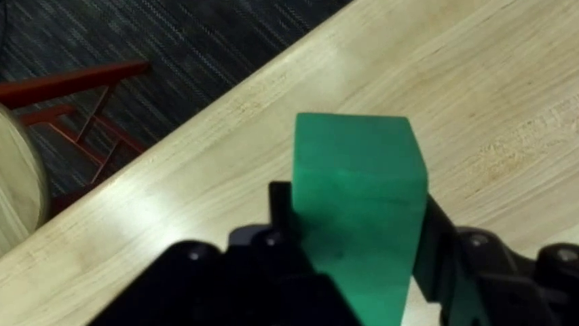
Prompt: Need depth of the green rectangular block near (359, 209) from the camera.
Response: It's 14.7 centimetres away.

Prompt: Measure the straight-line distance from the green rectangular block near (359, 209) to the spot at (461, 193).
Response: Close to 23.9 centimetres.

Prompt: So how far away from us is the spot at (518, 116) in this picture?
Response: About 34.7 centimetres from the camera.

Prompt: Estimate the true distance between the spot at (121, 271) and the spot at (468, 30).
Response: About 32.8 centimetres apart.

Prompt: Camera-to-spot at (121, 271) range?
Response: Somewhere near 41.9 centimetres.

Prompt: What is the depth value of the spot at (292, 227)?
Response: Close to 13.7 centimetres.

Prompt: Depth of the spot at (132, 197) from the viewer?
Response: Estimated at 40.2 centimetres.

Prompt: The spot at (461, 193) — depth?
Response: The depth is 36.3 centimetres.

